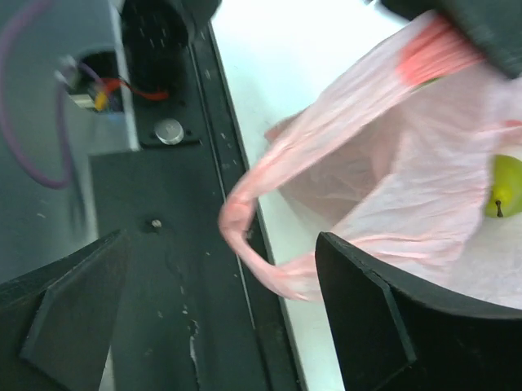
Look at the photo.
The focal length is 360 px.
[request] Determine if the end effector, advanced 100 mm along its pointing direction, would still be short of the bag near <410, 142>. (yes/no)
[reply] No
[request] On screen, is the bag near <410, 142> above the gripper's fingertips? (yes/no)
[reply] Yes
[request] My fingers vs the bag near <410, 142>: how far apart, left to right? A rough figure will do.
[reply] Right by 10 cm
